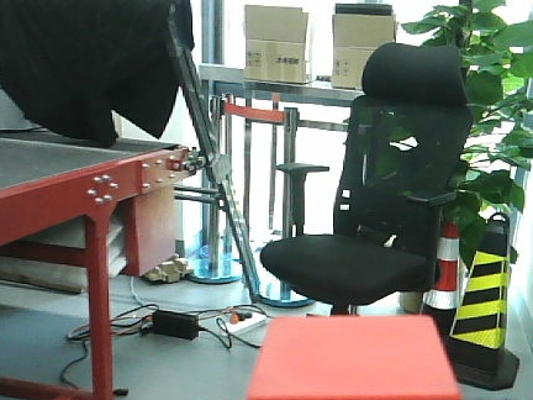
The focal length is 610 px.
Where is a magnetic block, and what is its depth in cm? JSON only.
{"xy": [353, 395], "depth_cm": 10.5}
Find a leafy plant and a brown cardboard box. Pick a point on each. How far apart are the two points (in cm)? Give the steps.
Leafy plant: pixel (501, 56), depth ≈ 239.2 cm
Brown cardboard box: pixel (276, 30), depth ≈ 257.8 cm
Gap across the image ≈ 91.6 cm
Depth gap = 257.8 − 239.2 = 18.6 cm
Distance = √(gap across the image² + depth gap²) = √(91.6² + 18.6²) = 93.5 cm
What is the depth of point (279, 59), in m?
2.616
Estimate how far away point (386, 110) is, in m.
2.226
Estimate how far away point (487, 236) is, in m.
2.134
